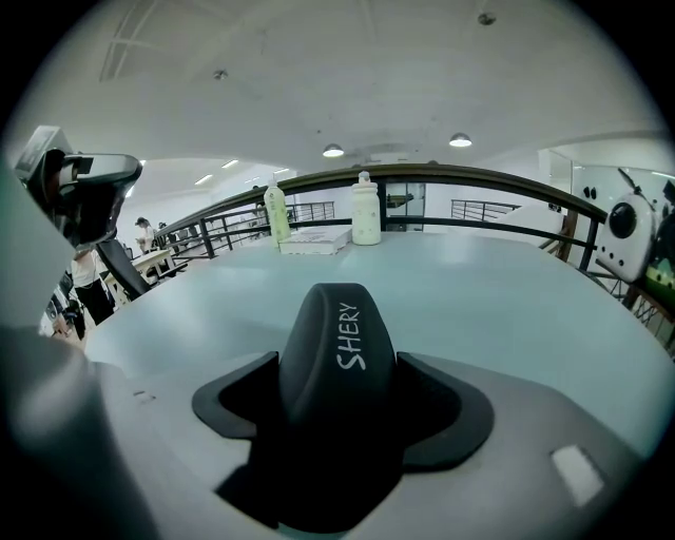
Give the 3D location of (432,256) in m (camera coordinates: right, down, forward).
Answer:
(0.219, -0.039, 0.332)

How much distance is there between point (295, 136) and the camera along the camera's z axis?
345.4 cm

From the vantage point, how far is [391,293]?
219mm

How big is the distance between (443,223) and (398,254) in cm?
46.2

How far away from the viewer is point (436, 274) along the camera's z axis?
25.6 centimetres

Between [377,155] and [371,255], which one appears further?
[377,155]

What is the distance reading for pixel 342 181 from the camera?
0.659 meters

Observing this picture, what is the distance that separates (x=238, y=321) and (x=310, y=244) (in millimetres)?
261

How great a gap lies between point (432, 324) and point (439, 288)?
0.282 ft

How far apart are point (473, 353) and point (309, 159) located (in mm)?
6091

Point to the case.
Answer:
[339,347]

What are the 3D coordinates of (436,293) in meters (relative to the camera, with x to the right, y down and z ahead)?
(0.141, 0.028, 0.206)

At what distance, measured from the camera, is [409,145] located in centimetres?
464.2

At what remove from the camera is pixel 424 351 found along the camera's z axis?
126 millimetres

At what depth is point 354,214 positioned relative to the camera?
41.1 centimetres

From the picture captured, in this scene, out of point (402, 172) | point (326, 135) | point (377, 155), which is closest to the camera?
point (402, 172)

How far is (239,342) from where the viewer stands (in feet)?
0.504

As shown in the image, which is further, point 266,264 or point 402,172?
point 402,172
